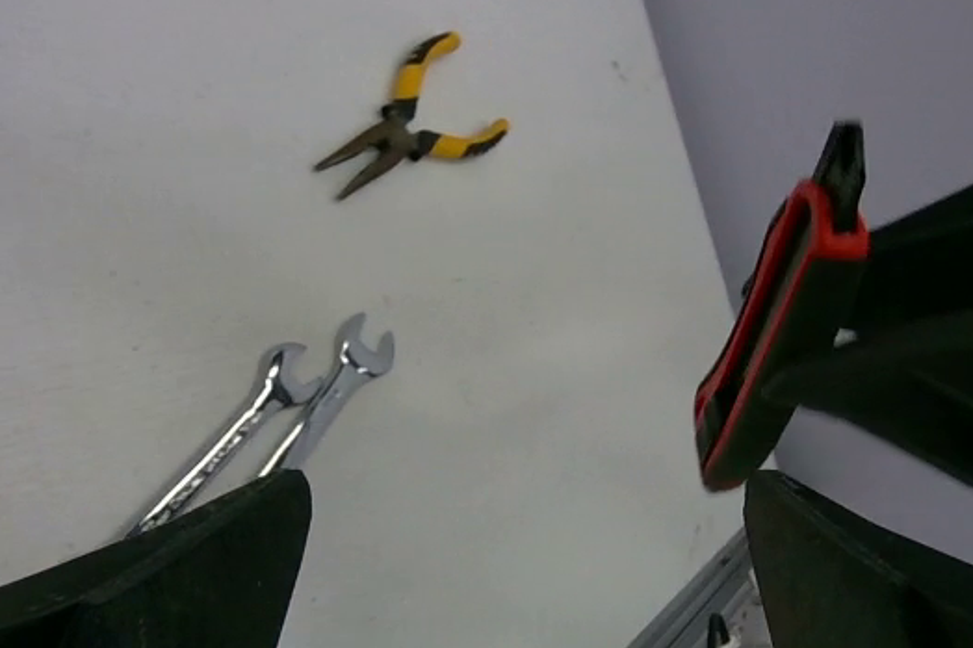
Compute the distance along the gripper's forward axis from the finger tips to the pliers at 389,136. Report lengths in mm.

295mm

For alignment with the pliers at 389,136, would you move the gripper left or right?

left

